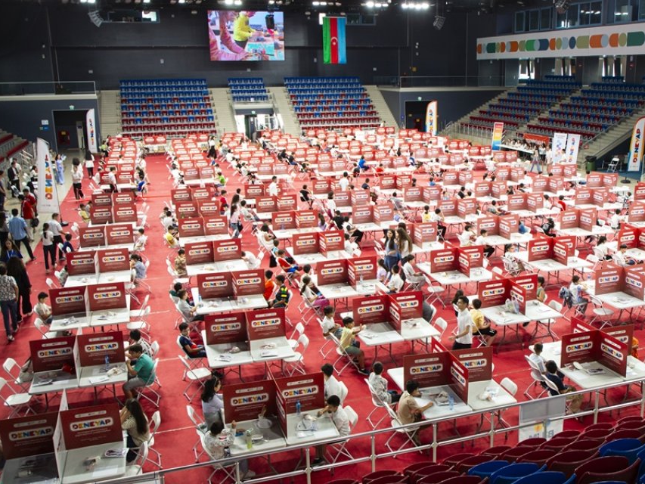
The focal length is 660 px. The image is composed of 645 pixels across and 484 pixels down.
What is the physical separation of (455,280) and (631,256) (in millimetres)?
5463

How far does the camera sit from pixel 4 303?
14424 mm

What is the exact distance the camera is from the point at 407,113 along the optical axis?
5407 cm

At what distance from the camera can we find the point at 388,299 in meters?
13.0

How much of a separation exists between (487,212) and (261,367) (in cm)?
1257

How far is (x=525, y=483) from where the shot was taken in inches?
258

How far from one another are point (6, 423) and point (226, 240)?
31.0 ft

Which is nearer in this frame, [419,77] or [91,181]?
[91,181]

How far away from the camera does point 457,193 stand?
26.2 metres

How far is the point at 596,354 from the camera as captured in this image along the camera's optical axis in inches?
438

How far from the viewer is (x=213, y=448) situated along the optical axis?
9005mm

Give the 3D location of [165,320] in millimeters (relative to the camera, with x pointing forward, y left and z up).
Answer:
(15983, 3702, -1857)

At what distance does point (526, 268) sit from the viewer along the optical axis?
1712 cm

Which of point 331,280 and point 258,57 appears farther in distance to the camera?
point 258,57

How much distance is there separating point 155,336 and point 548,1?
40856 mm

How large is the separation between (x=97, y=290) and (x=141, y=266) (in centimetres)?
352

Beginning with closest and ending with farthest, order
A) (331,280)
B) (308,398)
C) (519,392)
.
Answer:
(308,398) → (519,392) → (331,280)

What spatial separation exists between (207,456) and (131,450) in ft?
4.25

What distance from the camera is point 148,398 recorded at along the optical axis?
12080mm

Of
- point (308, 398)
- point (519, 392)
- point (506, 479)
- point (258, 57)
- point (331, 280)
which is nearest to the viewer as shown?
point (506, 479)

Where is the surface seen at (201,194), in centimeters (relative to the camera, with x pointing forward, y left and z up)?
(2499, 447, 176)

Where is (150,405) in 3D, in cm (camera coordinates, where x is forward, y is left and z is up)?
(1198, 304, -291)

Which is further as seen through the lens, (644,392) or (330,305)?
(330,305)
